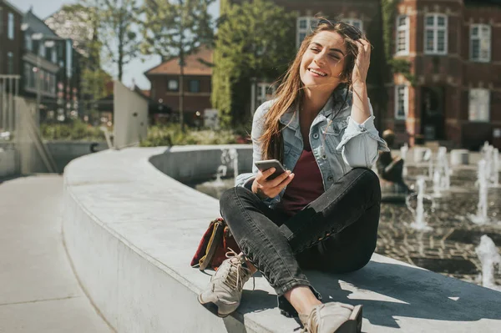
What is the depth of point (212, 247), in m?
2.807
